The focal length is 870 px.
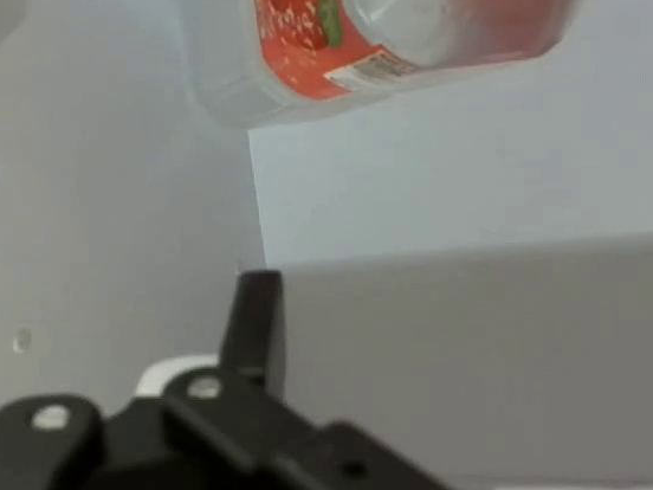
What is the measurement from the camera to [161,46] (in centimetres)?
41.6

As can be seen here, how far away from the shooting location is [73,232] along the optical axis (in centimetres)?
35.7

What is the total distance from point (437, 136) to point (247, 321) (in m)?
0.323

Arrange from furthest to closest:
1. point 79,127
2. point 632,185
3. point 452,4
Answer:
point 632,185 > point 79,127 > point 452,4

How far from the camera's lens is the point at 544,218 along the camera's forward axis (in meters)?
0.431

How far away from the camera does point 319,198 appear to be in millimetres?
476

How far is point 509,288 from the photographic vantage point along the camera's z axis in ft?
1.461

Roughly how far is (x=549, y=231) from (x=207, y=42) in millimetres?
195

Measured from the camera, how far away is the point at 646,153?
407mm

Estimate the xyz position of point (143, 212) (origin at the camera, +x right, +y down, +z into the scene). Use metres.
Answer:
(-0.083, -0.015, 0.398)

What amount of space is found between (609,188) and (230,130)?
199mm

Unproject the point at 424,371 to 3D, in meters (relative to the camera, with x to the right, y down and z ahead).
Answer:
(0.054, 0.069, 0.475)

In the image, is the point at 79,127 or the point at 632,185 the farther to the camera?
the point at 632,185

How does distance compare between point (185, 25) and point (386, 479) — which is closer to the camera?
point (386, 479)

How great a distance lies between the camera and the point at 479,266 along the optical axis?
0.449 m

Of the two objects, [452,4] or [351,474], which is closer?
[351,474]

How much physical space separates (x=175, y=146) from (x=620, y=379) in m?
0.249

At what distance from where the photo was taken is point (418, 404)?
1.575 ft

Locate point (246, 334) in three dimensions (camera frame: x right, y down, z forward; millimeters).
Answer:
(-12, 13, 132)

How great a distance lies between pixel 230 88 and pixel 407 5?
22.0cm

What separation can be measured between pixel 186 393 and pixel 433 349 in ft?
1.197

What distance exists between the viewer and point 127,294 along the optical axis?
38.5cm

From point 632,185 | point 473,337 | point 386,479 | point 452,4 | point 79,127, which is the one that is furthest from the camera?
point 473,337
